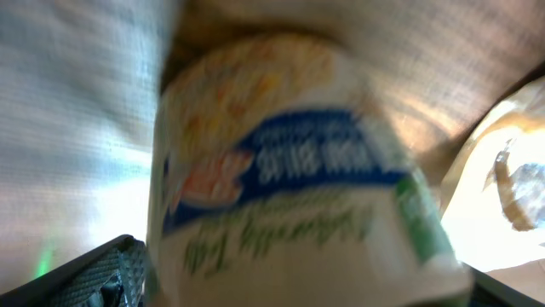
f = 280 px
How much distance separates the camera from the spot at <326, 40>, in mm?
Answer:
69
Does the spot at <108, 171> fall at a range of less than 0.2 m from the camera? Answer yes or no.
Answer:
yes
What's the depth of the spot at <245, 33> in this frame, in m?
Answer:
0.064
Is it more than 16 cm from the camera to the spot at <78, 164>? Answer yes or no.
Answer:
no
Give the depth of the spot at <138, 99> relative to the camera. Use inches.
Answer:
3.0
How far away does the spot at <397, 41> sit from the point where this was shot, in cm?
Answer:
7.3
